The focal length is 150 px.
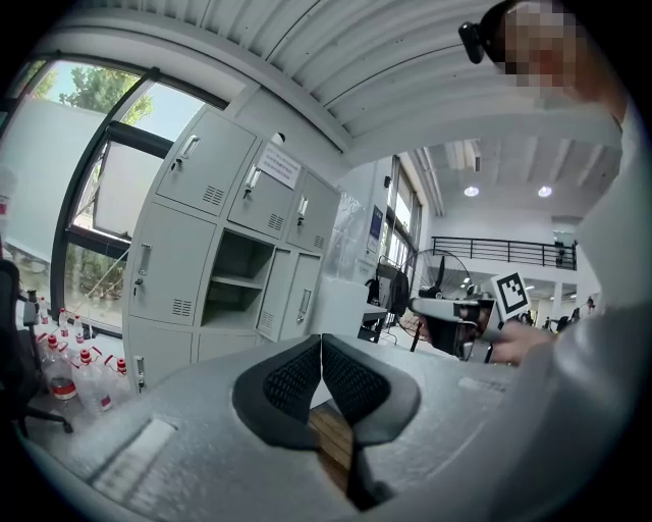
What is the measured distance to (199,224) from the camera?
478mm

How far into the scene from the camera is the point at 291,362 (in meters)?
0.074

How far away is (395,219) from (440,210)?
3.977 metres

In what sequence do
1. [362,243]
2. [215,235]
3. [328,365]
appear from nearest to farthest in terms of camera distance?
[328,365] < [215,235] < [362,243]

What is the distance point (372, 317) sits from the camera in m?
1.585

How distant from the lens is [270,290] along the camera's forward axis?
695 mm

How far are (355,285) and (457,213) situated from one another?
21.901 feet

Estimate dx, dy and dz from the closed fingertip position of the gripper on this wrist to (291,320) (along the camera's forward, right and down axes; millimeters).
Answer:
(503, -145, 205)

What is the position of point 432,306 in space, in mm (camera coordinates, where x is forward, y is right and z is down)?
(209, 171, 75)

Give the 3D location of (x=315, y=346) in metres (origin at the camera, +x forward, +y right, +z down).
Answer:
(0.096, -0.006, 0.059)

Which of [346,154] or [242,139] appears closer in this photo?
[242,139]

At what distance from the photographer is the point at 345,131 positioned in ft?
4.780

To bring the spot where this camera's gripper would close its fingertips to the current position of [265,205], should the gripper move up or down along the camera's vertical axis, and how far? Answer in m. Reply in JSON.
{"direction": "up", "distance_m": 0.298}

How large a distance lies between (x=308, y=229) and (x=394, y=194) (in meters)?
3.360

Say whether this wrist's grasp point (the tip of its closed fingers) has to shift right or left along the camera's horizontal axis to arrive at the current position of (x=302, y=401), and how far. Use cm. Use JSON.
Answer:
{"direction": "left", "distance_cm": 2.2}

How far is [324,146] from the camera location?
4.714ft

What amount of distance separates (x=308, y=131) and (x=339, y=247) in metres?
1.229

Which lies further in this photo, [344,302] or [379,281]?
[379,281]

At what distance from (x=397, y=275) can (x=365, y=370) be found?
98.37 inches

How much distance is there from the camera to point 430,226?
549.3 cm

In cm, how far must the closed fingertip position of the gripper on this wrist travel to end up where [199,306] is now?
64.5

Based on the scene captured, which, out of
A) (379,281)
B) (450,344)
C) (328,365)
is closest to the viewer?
(328,365)

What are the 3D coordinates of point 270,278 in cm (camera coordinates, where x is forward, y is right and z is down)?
(70.9, -25.9, 9.4)

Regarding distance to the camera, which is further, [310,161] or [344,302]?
[310,161]

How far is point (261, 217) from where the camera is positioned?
0.647 m

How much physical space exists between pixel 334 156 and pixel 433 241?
605.3cm

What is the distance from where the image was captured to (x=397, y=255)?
12.385 feet
